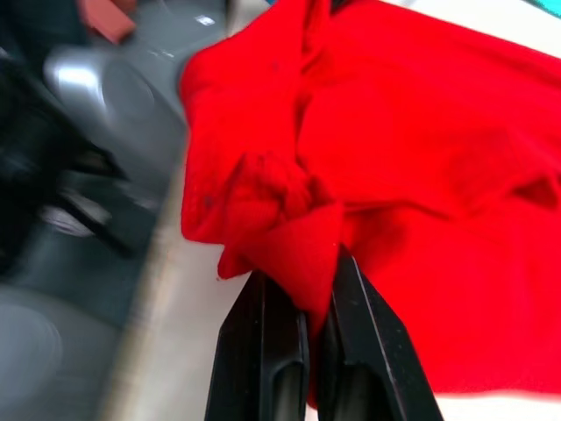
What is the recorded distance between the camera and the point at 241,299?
6.7 centimetres

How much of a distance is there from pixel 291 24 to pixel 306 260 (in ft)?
0.426

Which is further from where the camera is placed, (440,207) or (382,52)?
(382,52)

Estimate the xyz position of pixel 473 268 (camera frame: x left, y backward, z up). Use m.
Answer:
(-0.066, -0.117, -0.021)

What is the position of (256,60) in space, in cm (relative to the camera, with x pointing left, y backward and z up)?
(1.0, -14.1, 6.0)

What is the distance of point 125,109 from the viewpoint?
35.1 cm

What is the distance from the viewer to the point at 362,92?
0.504 ft

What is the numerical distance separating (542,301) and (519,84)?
125mm

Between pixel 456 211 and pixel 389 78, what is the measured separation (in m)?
0.076

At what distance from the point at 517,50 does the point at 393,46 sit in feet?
0.254

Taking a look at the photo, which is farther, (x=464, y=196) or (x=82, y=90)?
(x=82, y=90)

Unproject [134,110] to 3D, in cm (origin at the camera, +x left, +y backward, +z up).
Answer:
(15.3, -35.9, 10.1)

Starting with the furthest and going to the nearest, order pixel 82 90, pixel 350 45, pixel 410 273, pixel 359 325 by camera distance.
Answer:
pixel 82 90
pixel 350 45
pixel 410 273
pixel 359 325

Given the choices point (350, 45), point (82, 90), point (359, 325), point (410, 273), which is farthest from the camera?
point (82, 90)

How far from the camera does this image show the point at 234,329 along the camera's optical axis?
0.207 ft

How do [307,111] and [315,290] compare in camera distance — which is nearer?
[315,290]

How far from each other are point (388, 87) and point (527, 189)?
74 millimetres

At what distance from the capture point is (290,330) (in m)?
0.060

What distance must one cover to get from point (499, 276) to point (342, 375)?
0.091 meters

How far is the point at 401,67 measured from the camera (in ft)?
0.565

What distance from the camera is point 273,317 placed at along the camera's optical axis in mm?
62

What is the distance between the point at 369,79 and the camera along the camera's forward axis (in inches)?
6.34

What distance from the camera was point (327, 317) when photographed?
0.063m
